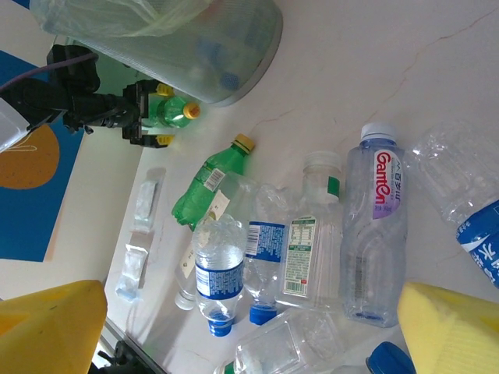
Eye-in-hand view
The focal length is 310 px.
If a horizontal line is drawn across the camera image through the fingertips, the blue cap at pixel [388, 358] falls below it.
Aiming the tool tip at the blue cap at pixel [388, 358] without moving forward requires 10.7cm right and 15.2cm down.
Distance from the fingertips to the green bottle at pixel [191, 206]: 35.9cm.
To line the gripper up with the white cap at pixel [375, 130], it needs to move 11.8cm right.
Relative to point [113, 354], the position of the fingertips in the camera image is higher.
